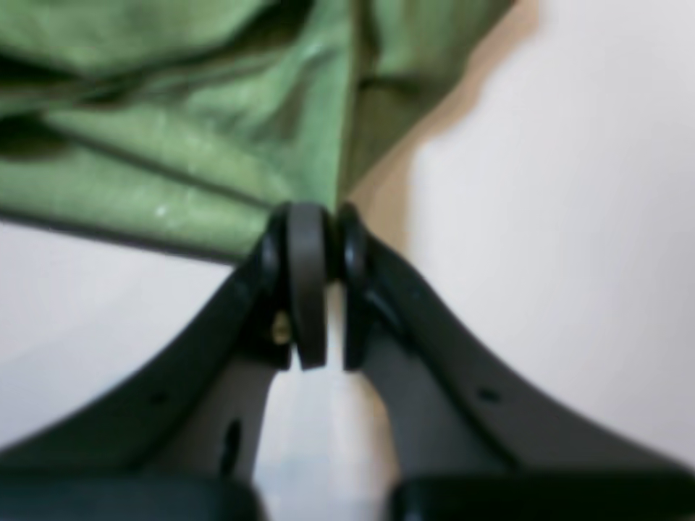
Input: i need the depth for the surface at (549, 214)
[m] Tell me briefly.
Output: Looks like 0.130m.
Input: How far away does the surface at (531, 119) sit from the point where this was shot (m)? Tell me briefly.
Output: The camera is 0.123m from the surface at (531, 119).
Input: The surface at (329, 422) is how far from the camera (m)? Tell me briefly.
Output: About 0.140m from the camera.
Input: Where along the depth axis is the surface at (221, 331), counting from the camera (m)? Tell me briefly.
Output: The depth is 0.072m.
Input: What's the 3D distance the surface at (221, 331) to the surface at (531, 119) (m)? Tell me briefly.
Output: Roughly 0.109m in a straight line.
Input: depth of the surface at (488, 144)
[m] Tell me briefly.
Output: 0.124m.
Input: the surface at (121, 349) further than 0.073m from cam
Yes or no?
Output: Yes.
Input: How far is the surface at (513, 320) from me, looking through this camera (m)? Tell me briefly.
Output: 0.137m, roughly.
